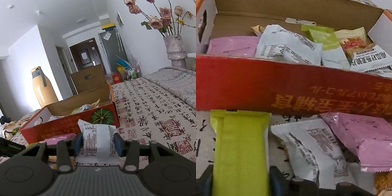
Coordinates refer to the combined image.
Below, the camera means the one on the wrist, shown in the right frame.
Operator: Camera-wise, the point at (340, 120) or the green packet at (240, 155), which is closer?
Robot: the green packet at (240, 155)
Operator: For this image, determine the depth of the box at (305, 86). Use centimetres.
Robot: around 18.9 cm
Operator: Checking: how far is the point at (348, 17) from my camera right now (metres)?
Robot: around 0.387 m
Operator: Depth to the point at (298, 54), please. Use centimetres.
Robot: around 23.5 cm
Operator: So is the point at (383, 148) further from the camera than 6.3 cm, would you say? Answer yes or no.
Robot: yes
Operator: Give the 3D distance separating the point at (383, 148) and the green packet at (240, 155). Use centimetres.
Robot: around 10.8 cm
